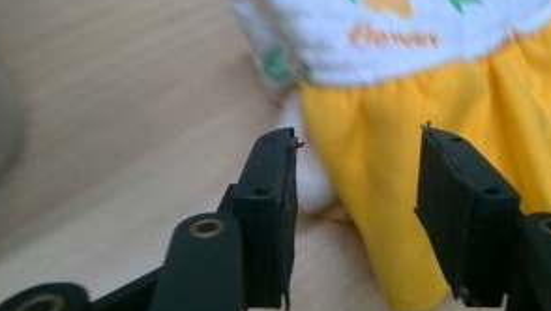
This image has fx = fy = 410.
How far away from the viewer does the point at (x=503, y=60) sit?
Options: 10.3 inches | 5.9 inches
5.9 inches
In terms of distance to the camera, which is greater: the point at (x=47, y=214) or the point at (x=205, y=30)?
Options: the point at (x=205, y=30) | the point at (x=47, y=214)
the point at (x=205, y=30)
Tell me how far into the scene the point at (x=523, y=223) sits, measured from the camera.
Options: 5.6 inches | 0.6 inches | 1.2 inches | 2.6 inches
2.6 inches
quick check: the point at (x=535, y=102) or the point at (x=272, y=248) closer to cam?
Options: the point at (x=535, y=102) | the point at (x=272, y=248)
the point at (x=272, y=248)
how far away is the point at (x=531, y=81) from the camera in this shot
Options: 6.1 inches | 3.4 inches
6.1 inches
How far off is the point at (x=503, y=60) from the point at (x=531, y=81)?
0.7 inches
